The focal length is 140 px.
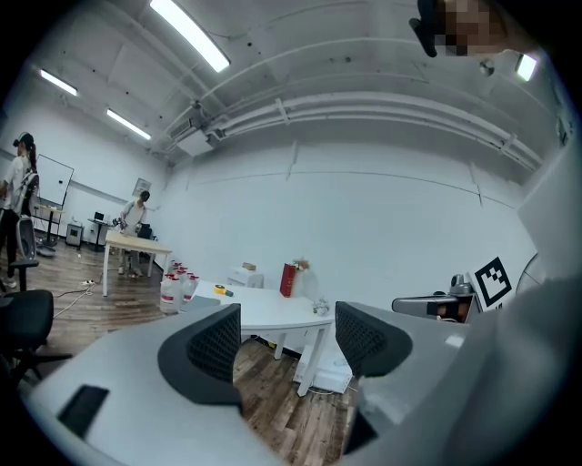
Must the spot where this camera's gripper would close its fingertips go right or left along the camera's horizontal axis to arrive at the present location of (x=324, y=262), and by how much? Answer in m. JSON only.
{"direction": "right", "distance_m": 0.334}

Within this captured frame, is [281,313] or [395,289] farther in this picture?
[395,289]

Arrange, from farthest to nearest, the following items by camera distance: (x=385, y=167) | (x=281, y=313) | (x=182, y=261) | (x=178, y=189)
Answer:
(x=178, y=189), (x=182, y=261), (x=385, y=167), (x=281, y=313)

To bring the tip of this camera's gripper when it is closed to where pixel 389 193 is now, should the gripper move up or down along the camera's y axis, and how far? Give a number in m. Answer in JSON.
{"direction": "up", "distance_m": 0.496}

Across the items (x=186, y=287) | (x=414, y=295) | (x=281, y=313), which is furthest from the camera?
(x=186, y=287)

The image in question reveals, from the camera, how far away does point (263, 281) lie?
1.565m

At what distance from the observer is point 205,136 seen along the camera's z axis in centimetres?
200.7

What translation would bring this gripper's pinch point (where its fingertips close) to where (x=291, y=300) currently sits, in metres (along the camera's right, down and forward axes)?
(-0.003, 0.491, 0.950)

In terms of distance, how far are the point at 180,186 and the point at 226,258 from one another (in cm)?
274.0

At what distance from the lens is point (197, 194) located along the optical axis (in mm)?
2481

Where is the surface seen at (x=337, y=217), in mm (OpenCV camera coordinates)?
(503, -171, 1433)

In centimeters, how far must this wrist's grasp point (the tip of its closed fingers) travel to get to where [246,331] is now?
65.2

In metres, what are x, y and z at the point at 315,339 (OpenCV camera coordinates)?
(0.242, 1.053, 1.179)

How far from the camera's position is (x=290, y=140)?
6.357ft

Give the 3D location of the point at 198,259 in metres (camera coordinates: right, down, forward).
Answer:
(-1.541, 0.434, 2.046)

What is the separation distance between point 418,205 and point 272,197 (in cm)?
173.8

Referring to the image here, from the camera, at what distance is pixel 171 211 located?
9.228 feet

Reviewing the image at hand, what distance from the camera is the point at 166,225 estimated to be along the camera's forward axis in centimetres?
276.7

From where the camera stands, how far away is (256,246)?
1.695 m

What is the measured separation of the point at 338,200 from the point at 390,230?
2.076 feet

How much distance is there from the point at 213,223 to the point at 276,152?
1.526 metres

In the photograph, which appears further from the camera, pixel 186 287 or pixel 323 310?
pixel 186 287

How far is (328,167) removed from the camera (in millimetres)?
1604

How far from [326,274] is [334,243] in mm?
326

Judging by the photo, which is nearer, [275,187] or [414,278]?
[414,278]

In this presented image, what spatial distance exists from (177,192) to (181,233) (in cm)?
133.4

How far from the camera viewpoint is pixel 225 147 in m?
2.554
